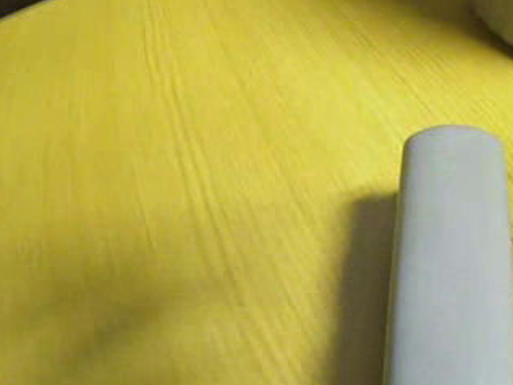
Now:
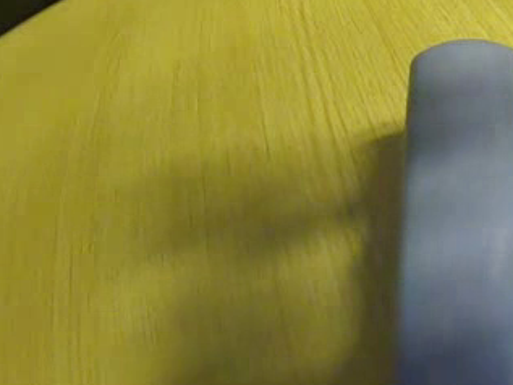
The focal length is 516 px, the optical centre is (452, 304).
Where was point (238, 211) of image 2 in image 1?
[122, 291]
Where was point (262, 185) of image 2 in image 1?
[144, 263]
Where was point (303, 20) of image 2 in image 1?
[173, 87]
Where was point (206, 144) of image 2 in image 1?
[82, 220]
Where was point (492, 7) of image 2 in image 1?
[357, 76]
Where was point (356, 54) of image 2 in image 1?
[228, 125]
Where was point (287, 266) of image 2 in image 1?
[178, 347]
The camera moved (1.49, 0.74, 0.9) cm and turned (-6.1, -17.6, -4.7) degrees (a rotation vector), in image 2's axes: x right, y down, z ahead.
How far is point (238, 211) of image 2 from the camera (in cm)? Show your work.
Same point in image 1: (122, 291)
Lens distortion: too large to triangulate
Depth ≈ 17.4 cm
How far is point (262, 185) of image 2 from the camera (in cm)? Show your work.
Same point in image 1: (144, 263)
Lens distortion: too large to triangulate
Depth ≈ 17.7 cm
